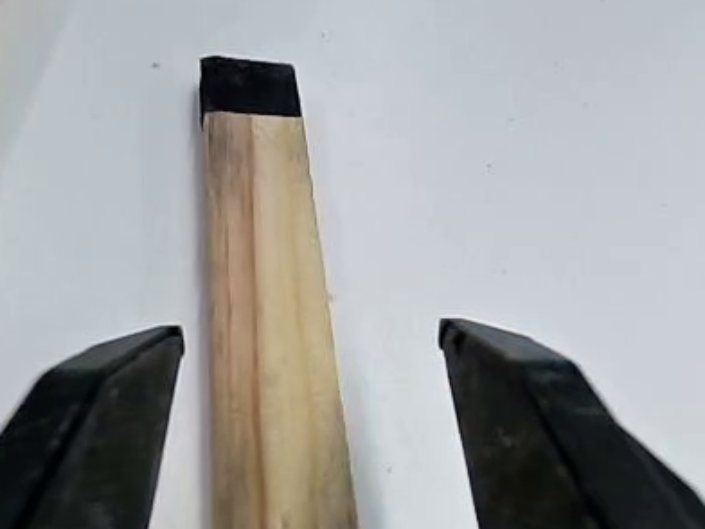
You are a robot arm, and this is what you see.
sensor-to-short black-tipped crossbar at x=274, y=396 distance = 11.3 cm
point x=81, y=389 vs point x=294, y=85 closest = point x=81, y=389
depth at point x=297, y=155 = 14.4 cm
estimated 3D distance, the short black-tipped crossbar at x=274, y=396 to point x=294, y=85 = 9.0 cm
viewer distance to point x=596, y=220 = 18.0 cm
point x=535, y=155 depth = 18.7 cm
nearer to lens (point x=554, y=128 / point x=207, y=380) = point x=207, y=380
